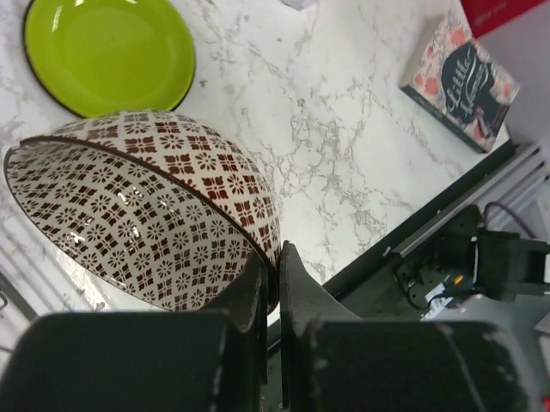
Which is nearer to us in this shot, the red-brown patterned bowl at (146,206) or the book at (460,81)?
red-brown patterned bowl
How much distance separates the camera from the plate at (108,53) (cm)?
34.4
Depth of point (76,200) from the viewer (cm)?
16.4
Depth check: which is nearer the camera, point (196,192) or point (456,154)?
point (196,192)
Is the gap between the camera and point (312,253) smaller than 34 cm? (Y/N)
N.
